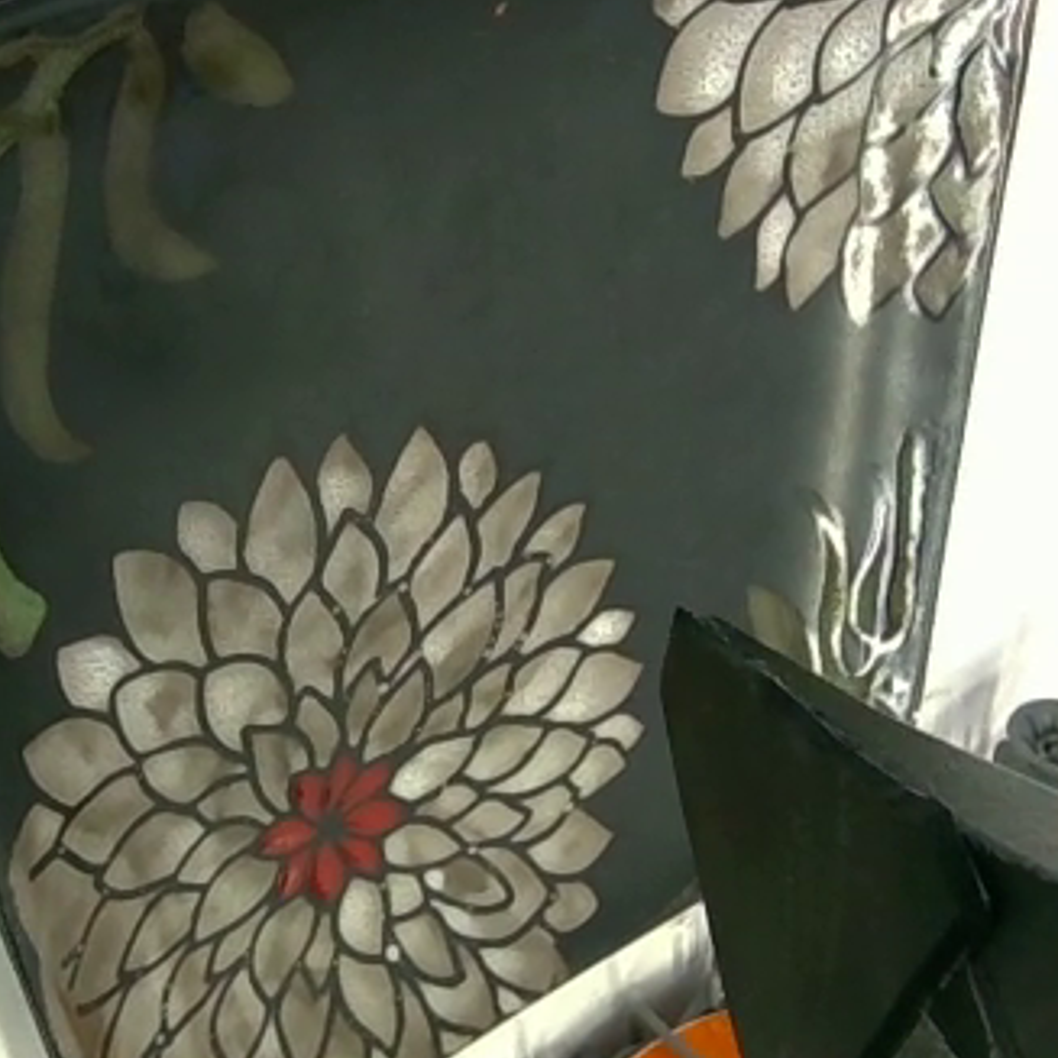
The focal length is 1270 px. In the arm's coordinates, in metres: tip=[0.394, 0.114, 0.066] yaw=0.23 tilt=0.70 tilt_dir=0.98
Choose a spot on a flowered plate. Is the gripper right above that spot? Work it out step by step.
Flowered plate: pixel (383, 305)
Going straight down, the gripper lands at: (154, 594)
Gap right in the image: about 0.036 m
Gap up in the image: about 0.037 m
Image right, in the arm's axes = (cos(yaw), sin(yaw)) = (cos(0.23), sin(0.23)) = (0.974, 0.228)
Image up, in the arm's axes = (-sin(yaw), cos(yaw)) = (-0.228, 0.974)
Move = gap right * image right + gap up * image up = 0.036 * (0.974, 0.228) + 0.037 * (-0.228, 0.974) = (0.027, 0.044) m
Target = tip + move = (0.394, 0.114) + (0.027, 0.044) = (0.421, 0.158) m
Length of the move = sqrt(0.027^2 + 0.044^2) = 0.052 m
Lined up (within 0.02 m)? 0.052 >= 0.02, so no
